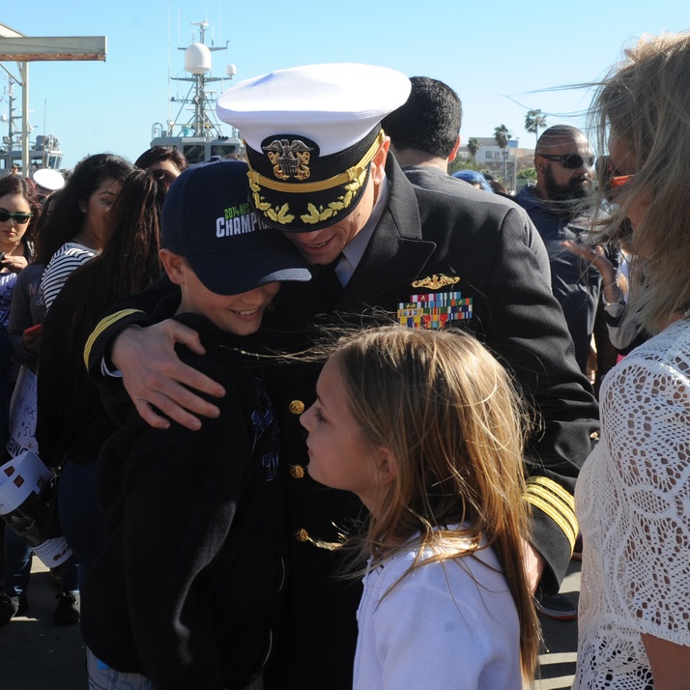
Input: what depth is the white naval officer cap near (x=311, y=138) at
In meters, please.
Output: about 1.87 m
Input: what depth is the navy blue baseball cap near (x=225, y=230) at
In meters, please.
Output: about 1.84 m
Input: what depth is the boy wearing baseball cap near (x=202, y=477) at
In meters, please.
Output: about 1.77 m
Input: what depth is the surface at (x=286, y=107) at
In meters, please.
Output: about 1.89 m
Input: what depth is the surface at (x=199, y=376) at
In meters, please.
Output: about 1.77 m
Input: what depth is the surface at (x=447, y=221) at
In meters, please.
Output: about 2.01 m
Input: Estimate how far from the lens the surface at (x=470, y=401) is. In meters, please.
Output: about 1.67 m
